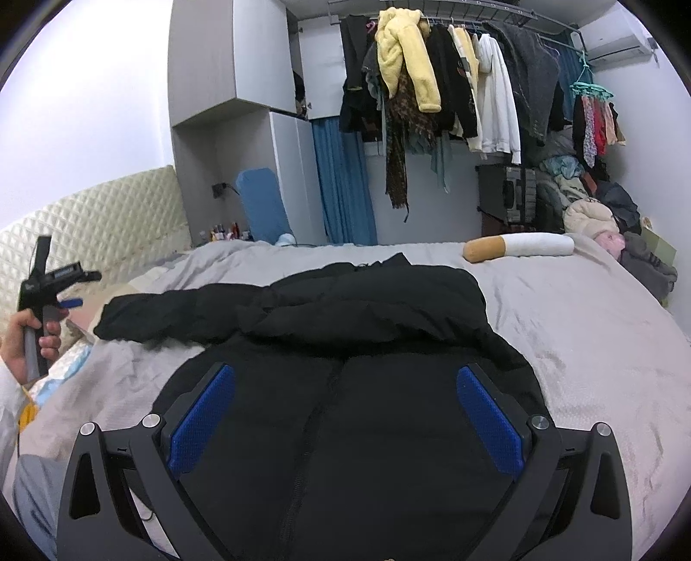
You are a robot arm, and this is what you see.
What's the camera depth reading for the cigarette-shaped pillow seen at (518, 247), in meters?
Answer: It's about 0.70 m away.
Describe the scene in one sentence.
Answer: A gripper camera looks over a bed with a dark garment spread out on it, with a hand holding another gripper-like device at the left and clothes hanging from a rack at the back.
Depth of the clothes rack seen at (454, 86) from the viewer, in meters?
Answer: Around 0.90 m.
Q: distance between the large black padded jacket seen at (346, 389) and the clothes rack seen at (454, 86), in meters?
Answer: Looks like 1.32 m.
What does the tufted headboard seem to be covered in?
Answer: Cream leather or faux leather
